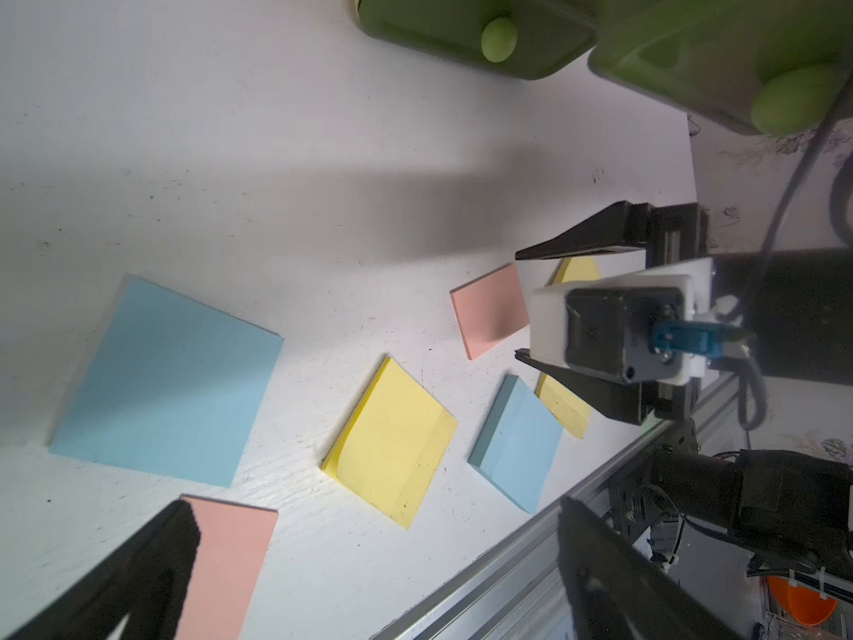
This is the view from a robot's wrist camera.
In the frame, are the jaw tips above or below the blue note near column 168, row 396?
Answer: below
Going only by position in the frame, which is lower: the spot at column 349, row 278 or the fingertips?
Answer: the fingertips
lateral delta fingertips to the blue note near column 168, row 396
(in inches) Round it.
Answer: 4 inches to the left
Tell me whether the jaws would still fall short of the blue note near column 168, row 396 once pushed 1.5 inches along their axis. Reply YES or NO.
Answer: YES
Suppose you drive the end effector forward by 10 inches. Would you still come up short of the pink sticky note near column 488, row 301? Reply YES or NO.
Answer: NO
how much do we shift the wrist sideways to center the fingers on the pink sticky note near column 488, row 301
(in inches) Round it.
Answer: 3 inches to the right
